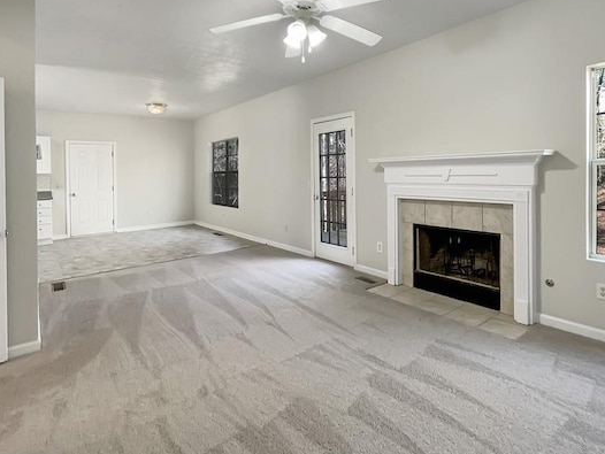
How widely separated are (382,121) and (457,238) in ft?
5.38

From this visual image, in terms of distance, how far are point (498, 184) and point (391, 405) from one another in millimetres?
2241

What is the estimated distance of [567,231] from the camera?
3095 mm

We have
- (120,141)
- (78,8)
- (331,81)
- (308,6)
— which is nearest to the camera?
(308,6)

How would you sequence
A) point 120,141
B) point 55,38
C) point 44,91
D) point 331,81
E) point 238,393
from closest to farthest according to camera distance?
point 238,393 → point 55,38 → point 331,81 → point 44,91 → point 120,141

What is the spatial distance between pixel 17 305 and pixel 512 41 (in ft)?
14.5

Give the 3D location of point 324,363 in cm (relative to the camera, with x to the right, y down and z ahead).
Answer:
(15, 93, 265)

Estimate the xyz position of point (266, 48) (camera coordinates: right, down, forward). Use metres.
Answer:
(-0.40, -1.97, 4.47)

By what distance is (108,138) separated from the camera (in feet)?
28.7

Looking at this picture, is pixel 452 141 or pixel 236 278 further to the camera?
pixel 236 278

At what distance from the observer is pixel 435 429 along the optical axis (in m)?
1.92

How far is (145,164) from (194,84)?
3.79 metres

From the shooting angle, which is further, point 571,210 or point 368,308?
point 368,308

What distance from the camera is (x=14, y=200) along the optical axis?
9.38ft

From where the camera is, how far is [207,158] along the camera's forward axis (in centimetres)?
929

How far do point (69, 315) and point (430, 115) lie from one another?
159 inches

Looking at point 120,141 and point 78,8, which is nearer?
point 78,8

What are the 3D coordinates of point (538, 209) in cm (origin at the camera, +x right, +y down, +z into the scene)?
(197, -14, 326)

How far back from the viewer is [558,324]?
3.17 m

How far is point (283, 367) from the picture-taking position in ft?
8.58

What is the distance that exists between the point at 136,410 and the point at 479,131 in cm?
355

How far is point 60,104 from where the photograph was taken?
746 centimetres

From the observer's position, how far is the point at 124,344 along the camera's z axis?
3.03m
